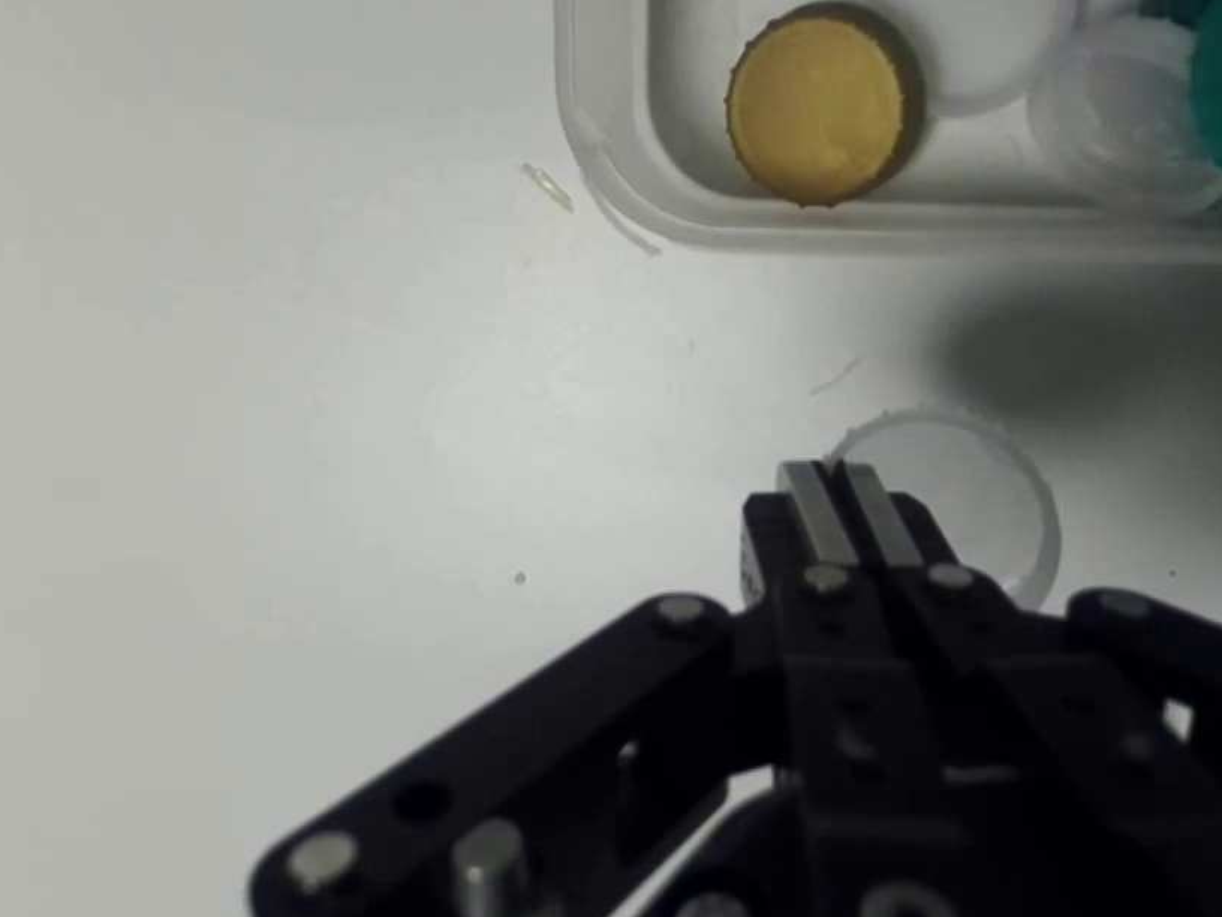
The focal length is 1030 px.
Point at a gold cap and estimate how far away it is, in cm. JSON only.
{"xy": [815, 107], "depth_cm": 20.2}
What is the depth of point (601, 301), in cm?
24.0
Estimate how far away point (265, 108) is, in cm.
24.7
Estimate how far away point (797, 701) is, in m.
0.097
